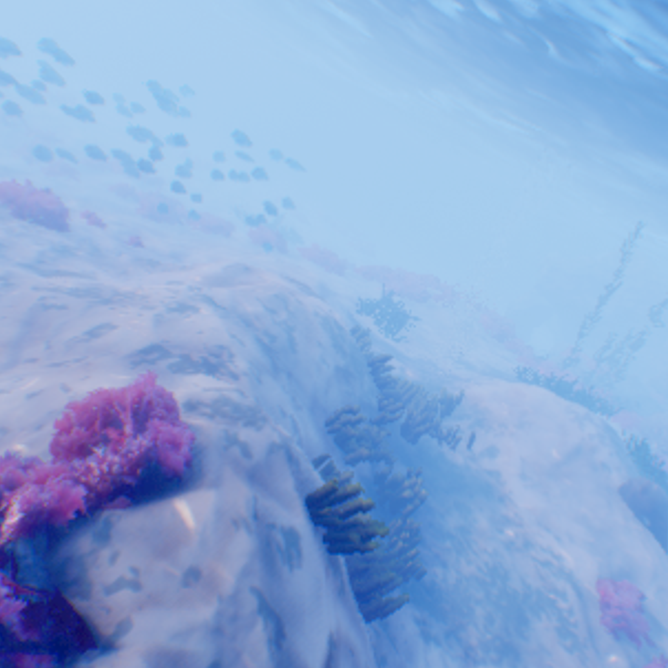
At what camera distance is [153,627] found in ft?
18.0

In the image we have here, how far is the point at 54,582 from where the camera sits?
568cm

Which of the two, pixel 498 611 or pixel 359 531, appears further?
pixel 498 611

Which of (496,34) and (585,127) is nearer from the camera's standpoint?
(496,34)

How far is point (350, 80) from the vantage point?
71970mm

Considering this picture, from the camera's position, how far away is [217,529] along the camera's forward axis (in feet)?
20.4

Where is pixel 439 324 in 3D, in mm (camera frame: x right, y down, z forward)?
(5079, -493, 32320)

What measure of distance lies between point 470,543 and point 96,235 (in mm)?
11767

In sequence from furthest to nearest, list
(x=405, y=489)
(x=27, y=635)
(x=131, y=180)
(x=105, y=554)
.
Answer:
(x=131, y=180) > (x=405, y=489) > (x=105, y=554) > (x=27, y=635)

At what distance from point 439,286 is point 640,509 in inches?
831

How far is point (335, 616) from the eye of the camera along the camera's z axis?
294 inches

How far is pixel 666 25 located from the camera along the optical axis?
15937 mm

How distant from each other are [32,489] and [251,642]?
81.3 inches

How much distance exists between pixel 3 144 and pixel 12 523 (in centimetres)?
3493

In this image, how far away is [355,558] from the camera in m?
10.5

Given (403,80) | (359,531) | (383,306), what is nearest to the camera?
(359,531)

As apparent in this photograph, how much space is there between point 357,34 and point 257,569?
136ft

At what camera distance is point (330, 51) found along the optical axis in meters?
58.0

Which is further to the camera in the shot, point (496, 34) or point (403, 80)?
point (403, 80)

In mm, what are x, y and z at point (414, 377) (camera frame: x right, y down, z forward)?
(2636, 1301, 21588)

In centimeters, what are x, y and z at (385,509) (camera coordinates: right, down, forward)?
(113, 343, 1389)

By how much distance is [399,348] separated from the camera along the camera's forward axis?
2535 cm

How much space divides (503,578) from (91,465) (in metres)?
9.86
